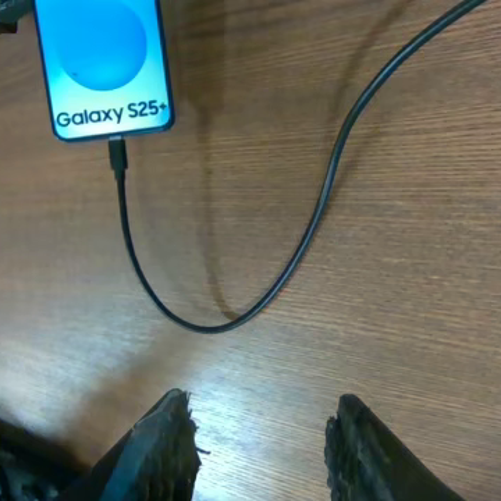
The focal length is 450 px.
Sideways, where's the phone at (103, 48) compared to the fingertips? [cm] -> Probably 9.6 centimeters to the left.
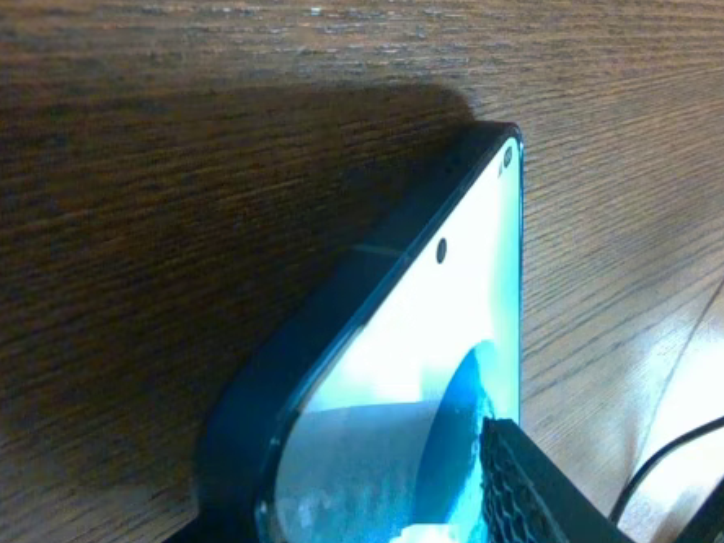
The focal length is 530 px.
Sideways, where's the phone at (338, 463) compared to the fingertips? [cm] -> Probably 1.0 centimeters to the left.
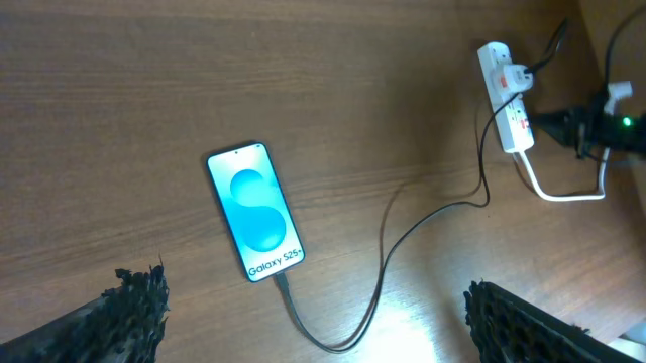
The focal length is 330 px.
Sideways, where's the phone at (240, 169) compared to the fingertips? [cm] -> Probably 10.0 centimeters to the left.
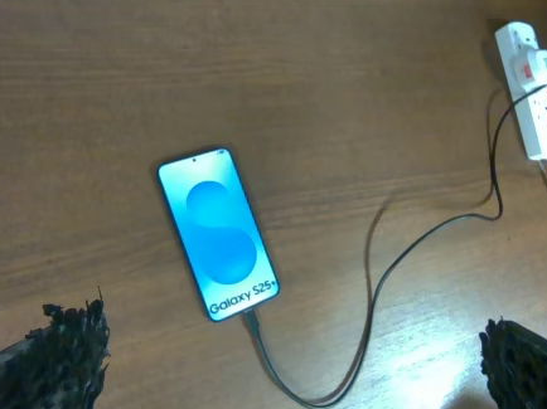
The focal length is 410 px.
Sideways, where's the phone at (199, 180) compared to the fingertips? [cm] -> Probably 10.0 centimeters to the left.
